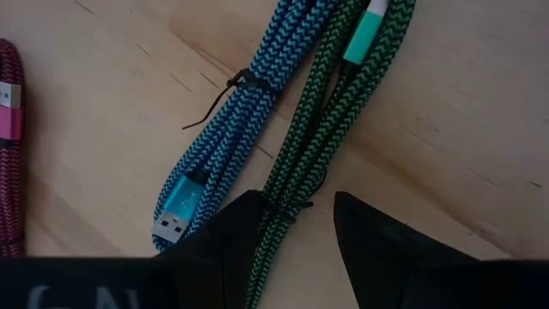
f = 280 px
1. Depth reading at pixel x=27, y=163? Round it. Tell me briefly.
Depth: 16 cm.
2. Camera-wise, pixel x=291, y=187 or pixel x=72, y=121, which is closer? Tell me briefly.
pixel x=291, y=187
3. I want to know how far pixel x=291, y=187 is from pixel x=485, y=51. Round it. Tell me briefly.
Estimated: 8 cm.
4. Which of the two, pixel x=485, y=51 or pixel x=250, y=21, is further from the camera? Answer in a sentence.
The more distant is pixel x=250, y=21.
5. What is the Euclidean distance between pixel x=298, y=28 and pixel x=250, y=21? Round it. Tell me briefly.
Roughly 3 cm in a straight line.
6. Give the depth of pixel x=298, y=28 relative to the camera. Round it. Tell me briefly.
10 cm from the camera.
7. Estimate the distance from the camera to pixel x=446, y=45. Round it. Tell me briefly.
Close to 10 cm.
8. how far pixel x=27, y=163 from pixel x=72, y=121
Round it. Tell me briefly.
Around 4 cm.
